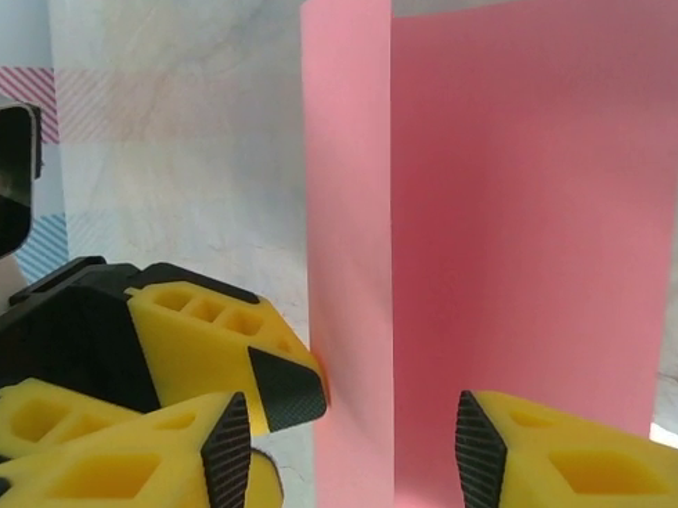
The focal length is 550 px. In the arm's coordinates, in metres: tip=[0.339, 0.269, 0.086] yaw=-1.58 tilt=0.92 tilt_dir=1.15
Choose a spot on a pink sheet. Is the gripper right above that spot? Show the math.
Pink sheet: at (502, 211)
Spot straight below the gripper: (579, 320)
Offset right in the picture ≈ -0.023 m
Offset up in the picture ≈ 0.027 m
Picture right, in the arm's axes = (cos(yaw), sin(yaw)) = (cos(-1.58), sin(-1.58)) = (-0.009, -1.000)
Picture up, in the arm's axes = (-sin(yaw), cos(yaw)) = (1.000, -0.009)
Move = offset right · picture right + offset up · picture up = -0.023 · (-0.009, -1.000) + 0.027 · (1.000, -0.009) = (0.027, 0.023) m
Target = tip + move = (0.339, 0.269) + (0.027, 0.023) = (0.366, 0.292) m
Distance to move = √(0.027² + 0.023²) = 0.035 m
Lined up (within 0.02 m)? 0.035 ≥ 0.02, so no
